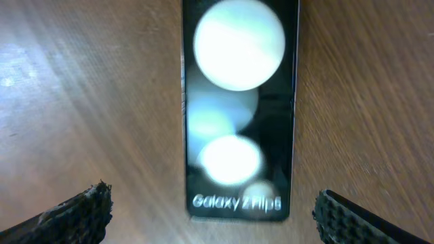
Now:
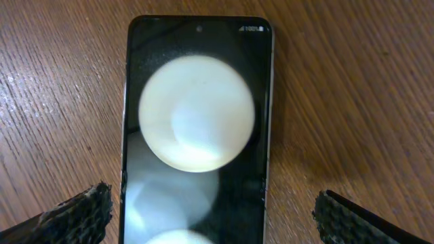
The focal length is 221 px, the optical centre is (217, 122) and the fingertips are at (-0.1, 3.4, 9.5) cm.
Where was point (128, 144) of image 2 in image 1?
[187, 72]
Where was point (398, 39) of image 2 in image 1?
out of view
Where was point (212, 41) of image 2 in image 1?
out of view
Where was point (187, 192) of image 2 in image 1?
[234, 106]
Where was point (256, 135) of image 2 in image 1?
[285, 63]
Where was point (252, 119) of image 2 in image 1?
[283, 48]
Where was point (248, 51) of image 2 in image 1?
out of view
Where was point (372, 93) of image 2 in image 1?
[380, 21]
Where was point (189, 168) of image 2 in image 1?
[235, 88]
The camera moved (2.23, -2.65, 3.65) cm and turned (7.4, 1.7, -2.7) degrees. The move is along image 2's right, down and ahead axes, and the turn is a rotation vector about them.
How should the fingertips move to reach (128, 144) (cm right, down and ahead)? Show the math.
Same point in image 1: (187, 72)
Lens distortion: small
With the camera's turn undone = (187, 72) rotated by (-7.4, -1.7, 2.7) degrees = (183, 100)
Disparity in x = 183 − 128 = 55 px
Pixels from centre = 183 − 217 = -34 px
Depth = (focal length × move right − pixels from centre × move ahead) ÷ disparity = (221 × 2.23 − (-34) × 3.65) ÷ 55 = (492.83 − (-124.1)) ÷ 55 = 616.93 ÷ 55 = 11.2 cm
Right of the camera = (x − centre x) × depth ÷ focal length = (128 − 217) × 11.2 ÷ 221 = -4.5 cm
Down from the camera = (y − centre y) × depth ÷ focal length = (144 − 122) × 11.2 ÷ 221 = 1.1 cm
From the fingertips = (right, down, depth) − fingertips = (-4.5, 1.1, 11.2) − (-0.1, 3.4, 9.5) = (-4.4, -2.3, 1.7) cm
Is that point where the fingertips would close? no
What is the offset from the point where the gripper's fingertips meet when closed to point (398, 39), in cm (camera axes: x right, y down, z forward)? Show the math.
Same point in image 1: out of view, so can't triangulate
Depth by eye ≈ 11.4 cm
Right of the camera ≈ 9.5 cm
Down from the camera ≈ -4.3 cm
From the fingertips = (right, down, depth) − fingertips = (9.5, -4.3, 11.4) − (-0.1, 3.4, 9.5) = (9.6, -7.7, 1.9) cm
Is that point where the fingertips would close? no
